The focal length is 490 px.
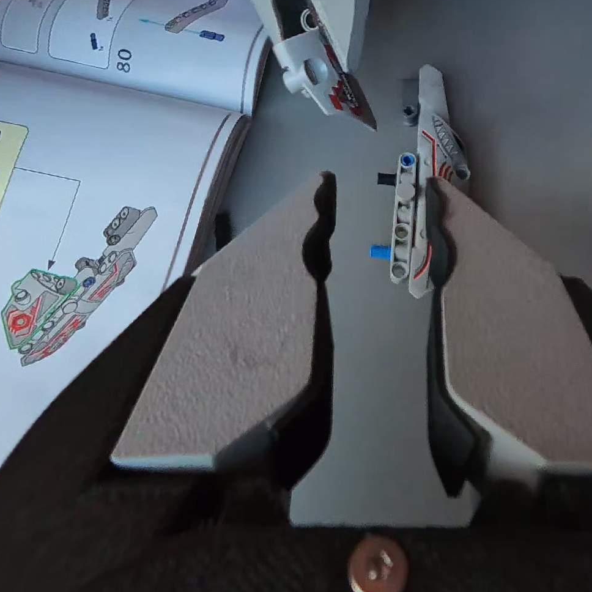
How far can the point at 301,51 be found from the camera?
151 millimetres

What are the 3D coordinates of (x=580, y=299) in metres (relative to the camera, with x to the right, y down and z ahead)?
(0.052, 0.000, 0.082)

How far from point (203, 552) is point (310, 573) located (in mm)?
12

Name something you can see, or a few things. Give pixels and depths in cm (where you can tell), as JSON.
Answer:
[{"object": "grey lego sub-assembly", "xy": [416, 210]}, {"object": "grey table", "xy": [590, 32], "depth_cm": 21.9}]

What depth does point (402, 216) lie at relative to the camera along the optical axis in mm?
192

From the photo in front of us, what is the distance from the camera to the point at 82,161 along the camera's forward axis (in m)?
0.213

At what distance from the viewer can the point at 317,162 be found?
0.219 meters

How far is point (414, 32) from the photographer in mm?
230

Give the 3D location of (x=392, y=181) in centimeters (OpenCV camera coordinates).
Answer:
(4.2, -4.9, 19.8)

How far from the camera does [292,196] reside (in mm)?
119

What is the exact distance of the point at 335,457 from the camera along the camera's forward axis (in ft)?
0.614

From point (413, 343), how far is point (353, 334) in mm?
24

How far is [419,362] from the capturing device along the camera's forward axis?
0.627 ft
